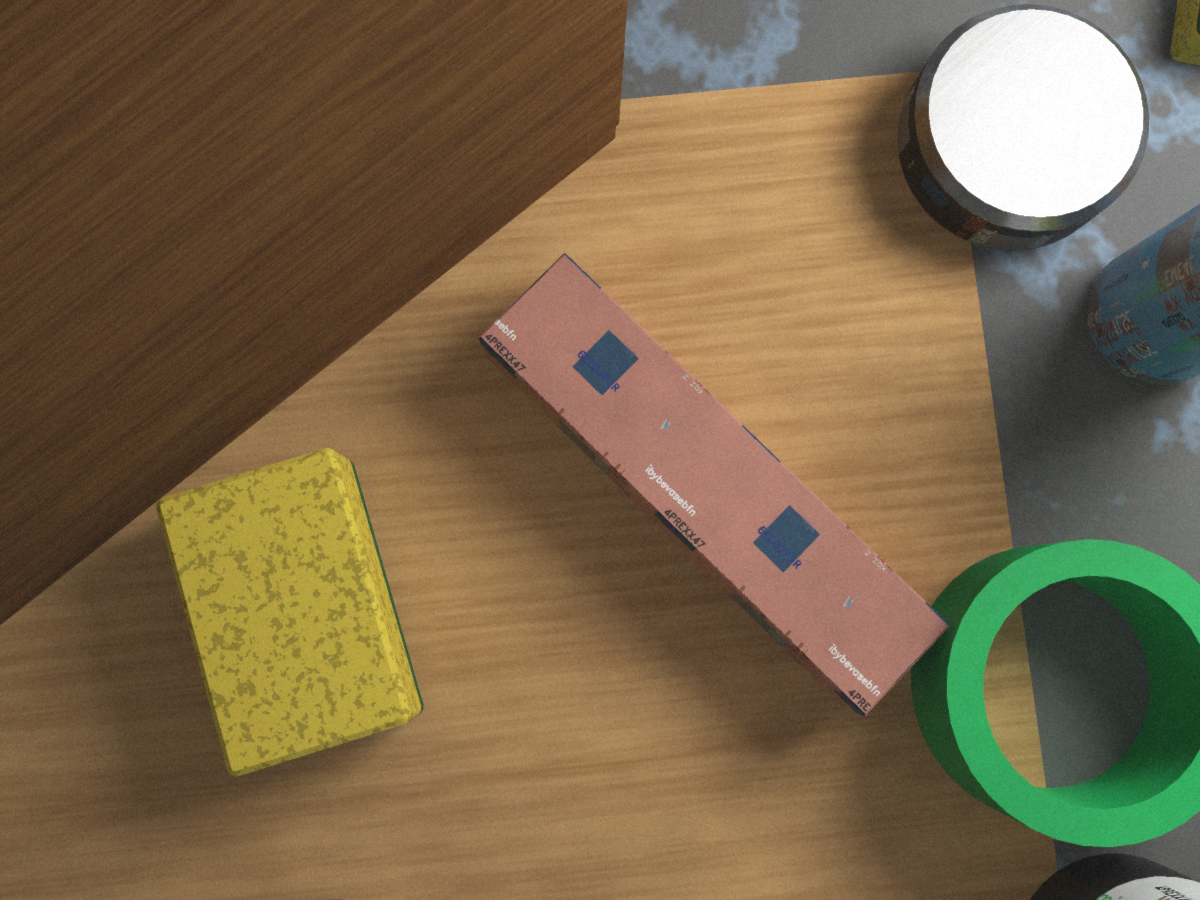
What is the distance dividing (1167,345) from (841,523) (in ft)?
0.414

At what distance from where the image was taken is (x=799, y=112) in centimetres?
50.1

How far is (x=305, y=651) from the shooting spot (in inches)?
17.20

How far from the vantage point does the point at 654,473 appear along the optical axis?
0.445 m

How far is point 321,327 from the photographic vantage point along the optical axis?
0.444m

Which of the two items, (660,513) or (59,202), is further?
(660,513)

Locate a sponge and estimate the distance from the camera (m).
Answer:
(289, 610), 0.438 m

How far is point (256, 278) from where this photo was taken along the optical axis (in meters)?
0.367

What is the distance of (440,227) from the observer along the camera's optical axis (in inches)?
17.43

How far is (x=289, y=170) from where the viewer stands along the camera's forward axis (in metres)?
0.323

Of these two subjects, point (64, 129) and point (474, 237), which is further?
point (474, 237)

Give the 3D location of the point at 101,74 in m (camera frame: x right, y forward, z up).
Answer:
(-0.090, 0.236, 0.068)

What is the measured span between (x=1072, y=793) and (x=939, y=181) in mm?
222

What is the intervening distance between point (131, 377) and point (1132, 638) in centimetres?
35.9

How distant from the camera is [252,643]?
437 millimetres

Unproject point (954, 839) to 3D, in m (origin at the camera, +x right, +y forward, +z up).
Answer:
(0.128, 0.470, -0.141)
